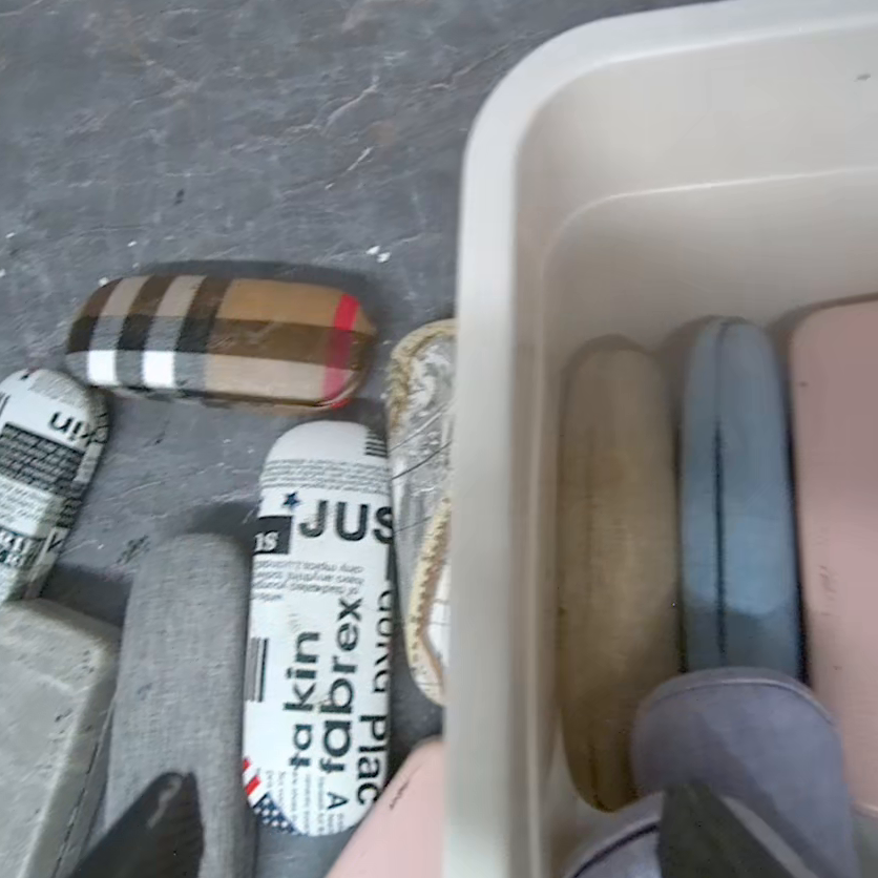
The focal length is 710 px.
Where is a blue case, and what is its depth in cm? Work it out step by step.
Location: (738, 521)
Edge pixels: (680, 502), (793, 498)
Size in pixels = √((793 - 680)² + (502 - 498)²) = 113 px
True size ≈ 3.8 cm
Depth = focal length · true size / size in pixels = 710 · 3.8 / 113 = 23.9 cm
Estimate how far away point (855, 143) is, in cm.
19.6
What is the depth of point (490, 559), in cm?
14.9
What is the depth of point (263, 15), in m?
0.443
